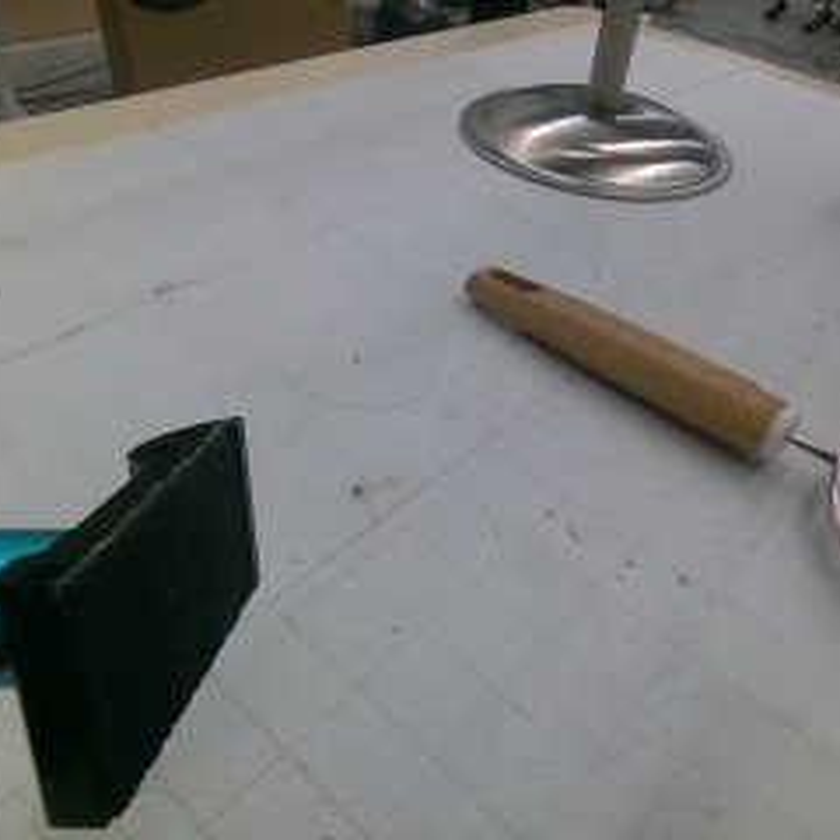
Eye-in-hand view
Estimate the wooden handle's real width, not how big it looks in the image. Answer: To grasp the wooden handle, the gripper must open about 0.021 meters.
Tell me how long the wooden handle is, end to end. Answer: Judging from the image, the wooden handle is about 0.120 meters long.
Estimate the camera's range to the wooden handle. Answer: From where the picture was taken, the wooden handle is about 0.243 meters away.
